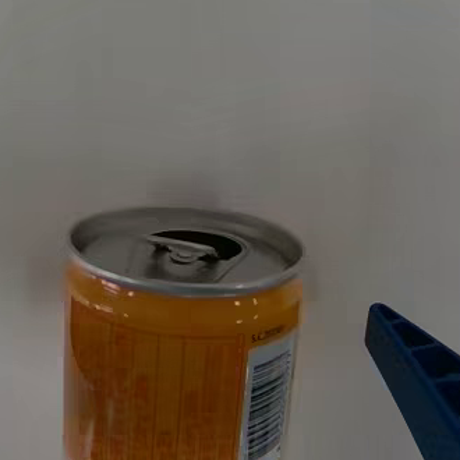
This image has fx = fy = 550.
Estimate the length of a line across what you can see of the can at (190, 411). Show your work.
Physical size ~ 4.6 cm
Edge pixels: (64, 409), (287, 413)
Apparent size = sqrt((287 - 64)**2 + (413 - 409)**2) = 223 px
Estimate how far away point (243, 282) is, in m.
0.099
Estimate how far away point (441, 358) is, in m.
0.116
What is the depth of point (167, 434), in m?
0.102
